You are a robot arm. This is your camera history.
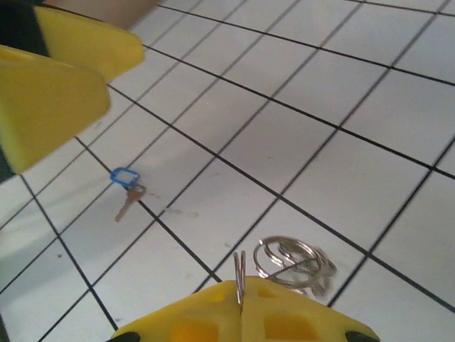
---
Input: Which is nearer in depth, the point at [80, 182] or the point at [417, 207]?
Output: The point at [417, 207]
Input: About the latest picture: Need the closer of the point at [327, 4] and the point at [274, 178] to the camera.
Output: The point at [274, 178]
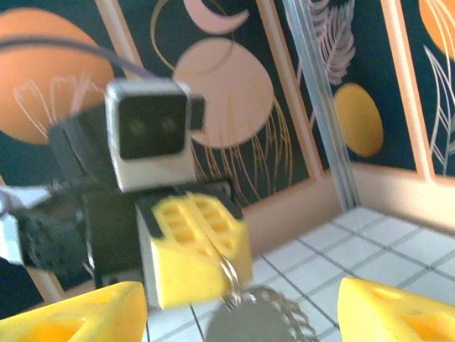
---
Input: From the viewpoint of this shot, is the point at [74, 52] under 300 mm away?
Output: No
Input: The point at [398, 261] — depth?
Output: About 613 mm
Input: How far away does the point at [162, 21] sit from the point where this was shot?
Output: About 735 mm
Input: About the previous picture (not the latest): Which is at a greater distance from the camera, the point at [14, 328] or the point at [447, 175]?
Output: The point at [14, 328]
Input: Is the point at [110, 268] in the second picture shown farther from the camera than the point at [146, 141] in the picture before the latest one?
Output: No
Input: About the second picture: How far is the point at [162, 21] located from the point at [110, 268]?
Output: About 667 mm
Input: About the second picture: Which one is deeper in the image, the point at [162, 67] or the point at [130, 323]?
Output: The point at [162, 67]
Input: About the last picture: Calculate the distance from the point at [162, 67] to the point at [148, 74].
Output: About 36 mm
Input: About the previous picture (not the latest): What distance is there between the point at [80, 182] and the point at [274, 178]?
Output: About 277 mm
